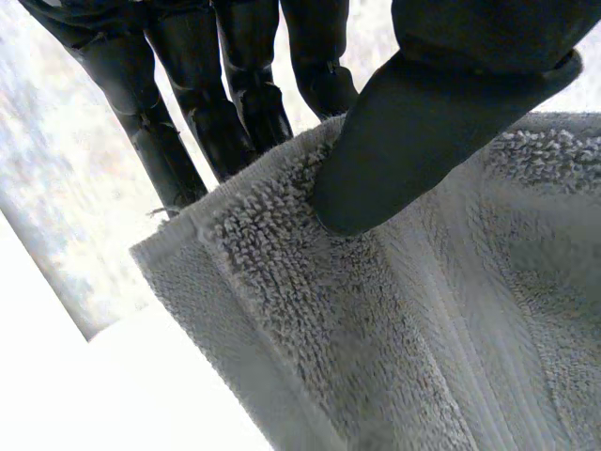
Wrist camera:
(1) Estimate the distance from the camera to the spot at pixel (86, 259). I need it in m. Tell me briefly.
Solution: That's 0.618 metres.
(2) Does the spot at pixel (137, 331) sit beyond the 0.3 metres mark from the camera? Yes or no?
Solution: Yes
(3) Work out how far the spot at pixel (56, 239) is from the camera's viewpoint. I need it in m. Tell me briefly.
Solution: Around 0.600 metres.
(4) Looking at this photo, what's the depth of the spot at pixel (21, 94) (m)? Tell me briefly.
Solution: 0.545 metres, roughly.
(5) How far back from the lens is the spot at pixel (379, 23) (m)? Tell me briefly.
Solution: About 0.647 metres.
